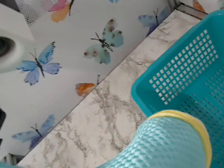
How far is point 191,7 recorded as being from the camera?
704 millimetres

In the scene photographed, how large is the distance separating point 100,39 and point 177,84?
33.6cm

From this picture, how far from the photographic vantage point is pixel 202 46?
480 millimetres

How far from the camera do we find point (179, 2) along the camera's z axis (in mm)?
745

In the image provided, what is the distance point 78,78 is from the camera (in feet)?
2.532

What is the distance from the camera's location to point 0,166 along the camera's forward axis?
0.367 feet

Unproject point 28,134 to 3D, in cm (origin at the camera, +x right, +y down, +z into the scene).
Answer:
(-27.2, 16.0, 78.4)

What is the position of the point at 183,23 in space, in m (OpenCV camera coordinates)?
(0.220, -0.168, 0.656)

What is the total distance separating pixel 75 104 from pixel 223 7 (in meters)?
0.549

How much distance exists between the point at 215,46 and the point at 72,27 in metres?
0.414

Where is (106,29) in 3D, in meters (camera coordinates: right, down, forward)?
(-0.009, -0.162, 0.737)

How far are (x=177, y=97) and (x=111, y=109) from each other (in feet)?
0.650

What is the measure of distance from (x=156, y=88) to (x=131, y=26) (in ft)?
1.118

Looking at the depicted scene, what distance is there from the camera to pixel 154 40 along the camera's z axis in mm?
686

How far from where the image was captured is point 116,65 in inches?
31.65

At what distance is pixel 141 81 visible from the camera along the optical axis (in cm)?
46.9

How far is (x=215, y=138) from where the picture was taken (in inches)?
16.18
